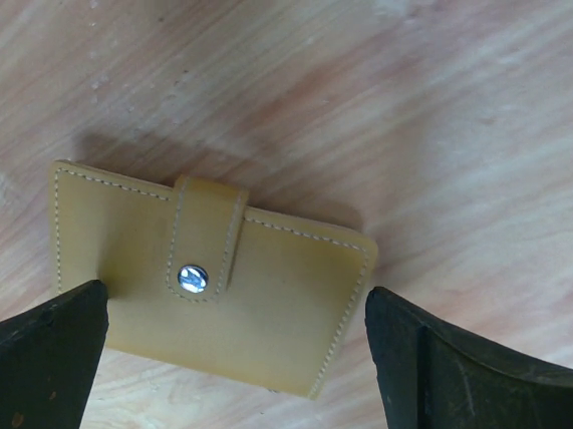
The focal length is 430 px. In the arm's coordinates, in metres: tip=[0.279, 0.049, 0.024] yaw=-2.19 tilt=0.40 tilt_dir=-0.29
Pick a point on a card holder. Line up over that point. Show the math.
Card holder: pixel (213, 291)
Going straight down, the gripper lands at: (235, 290)
Error right in the image: about -0.006 m
Error up in the image: about 0.002 m
Image right, in the arm's axes = (cos(yaw), sin(yaw)) = (cos(-2.19), sin(-2.19)) = (-0.580, -0.814)
Image up, in the arm's axes = (-sin(yaw), cos(yaw)) = (0.814, -0.580)
Move = error right * image right + error up * image up = -0.006 * (-0.580, -0.814) + 0.002 * (0.814, -0.580) = (0.005, 0.004) m
Goal = tip + move = (0.279, 0.049) + (0.005, 0.004) = (0.284, 0.053) m
Length of the move = sqrt(0.005^2 + 0.004^2) = 0.006 m
Already lined up (within 0.02 m)? 0.006 < 0.02, so yes
